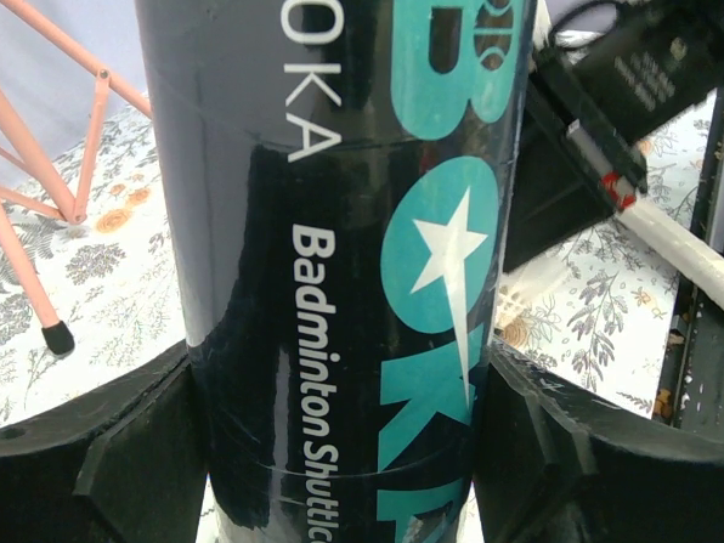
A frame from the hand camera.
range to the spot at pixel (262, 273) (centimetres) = 7.8
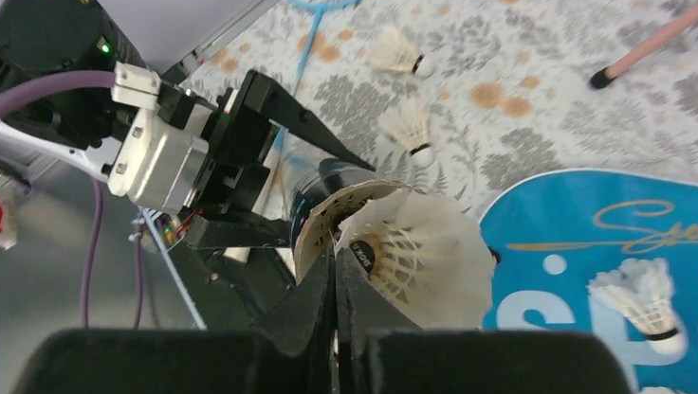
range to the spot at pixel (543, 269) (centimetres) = 42.8
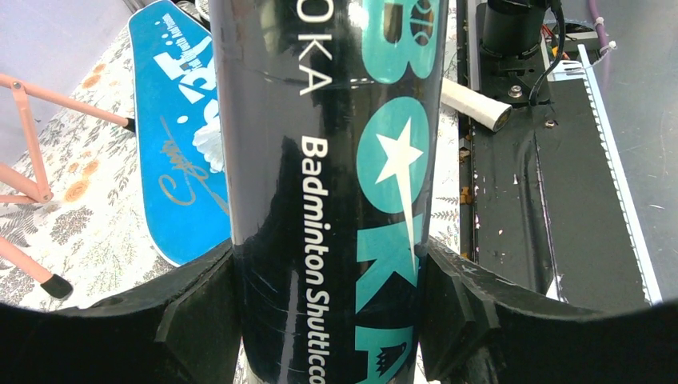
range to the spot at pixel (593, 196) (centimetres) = 30.4
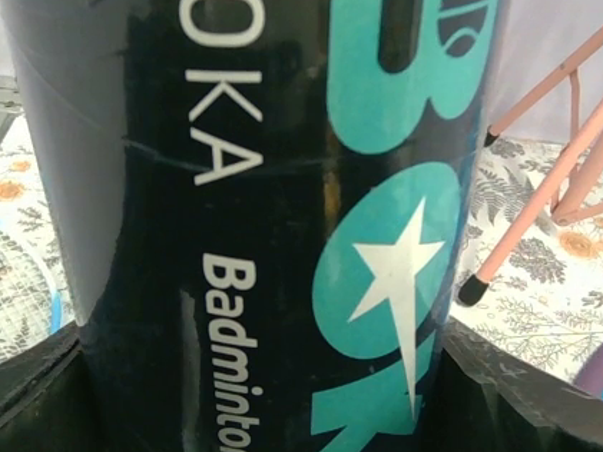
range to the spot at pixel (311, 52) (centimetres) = 6.3
